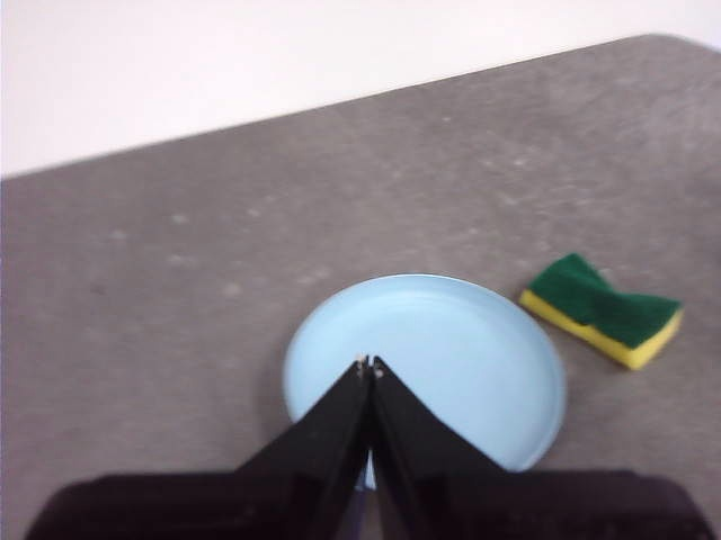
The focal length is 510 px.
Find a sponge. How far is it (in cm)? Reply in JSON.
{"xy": [629, 326], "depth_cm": 38.7}
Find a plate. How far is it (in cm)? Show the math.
Position in the image: (462, 345)
Edge pixels: (296, 331), (565, 393)
Span in the image = sqrt((565 - 296)^2 + (393 - 331)^2) = 276 px
Real span ≈ 20.7 cm
Distance from the camera = focal length * real span / span in the image = 510 * 20.7 / 276 = 38.2 cm
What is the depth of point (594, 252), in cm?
51.9
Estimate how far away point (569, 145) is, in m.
0.69
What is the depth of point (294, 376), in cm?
38.7
